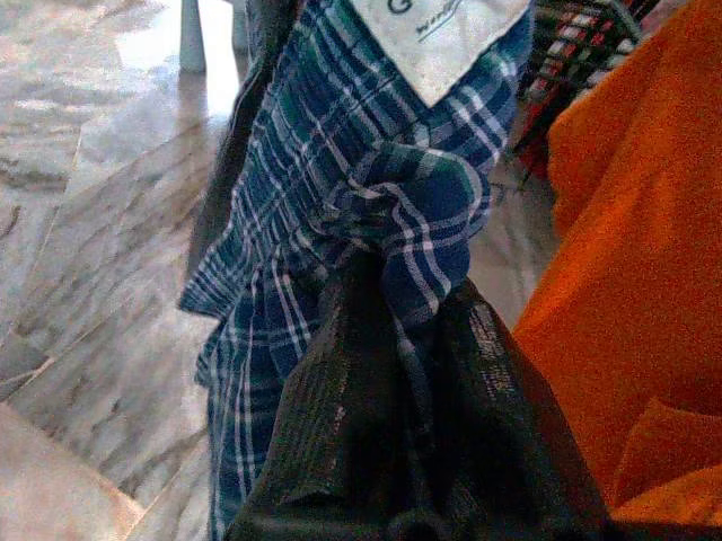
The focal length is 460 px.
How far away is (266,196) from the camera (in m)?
0.12

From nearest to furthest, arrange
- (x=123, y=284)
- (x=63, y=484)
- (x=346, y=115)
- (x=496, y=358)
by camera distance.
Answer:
(x=496, y=358) → (x=346, y=115) → (x=63, y=484) → (x=123, y=284)

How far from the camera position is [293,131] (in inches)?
4.12

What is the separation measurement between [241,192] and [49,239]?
1009 mm

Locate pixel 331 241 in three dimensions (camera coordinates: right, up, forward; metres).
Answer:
(-0.006, 0.005, 0.099)

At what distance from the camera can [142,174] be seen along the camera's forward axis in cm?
109.2

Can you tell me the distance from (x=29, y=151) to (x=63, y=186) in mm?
156

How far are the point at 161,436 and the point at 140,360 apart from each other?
0.484 feet

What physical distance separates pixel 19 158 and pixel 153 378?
681 mm

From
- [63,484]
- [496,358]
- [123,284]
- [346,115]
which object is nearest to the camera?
[496,358]

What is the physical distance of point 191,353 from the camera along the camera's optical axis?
82.8 cm

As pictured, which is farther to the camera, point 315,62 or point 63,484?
point 63,484

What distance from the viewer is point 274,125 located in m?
0.11

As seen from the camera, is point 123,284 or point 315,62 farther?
point 123,284

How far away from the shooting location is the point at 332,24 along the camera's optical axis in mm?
86

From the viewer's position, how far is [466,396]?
0.06m

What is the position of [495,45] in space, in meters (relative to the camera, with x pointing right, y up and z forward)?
(0.023, 0.037, 0.077)

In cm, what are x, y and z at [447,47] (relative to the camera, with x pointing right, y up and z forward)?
(1.5, 3.7, 7.9)

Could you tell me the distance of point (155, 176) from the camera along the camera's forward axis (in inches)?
43.04

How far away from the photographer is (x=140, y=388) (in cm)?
77.5

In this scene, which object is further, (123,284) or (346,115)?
(123,284)

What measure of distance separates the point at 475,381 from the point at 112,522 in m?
0.78

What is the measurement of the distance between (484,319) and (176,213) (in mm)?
1063
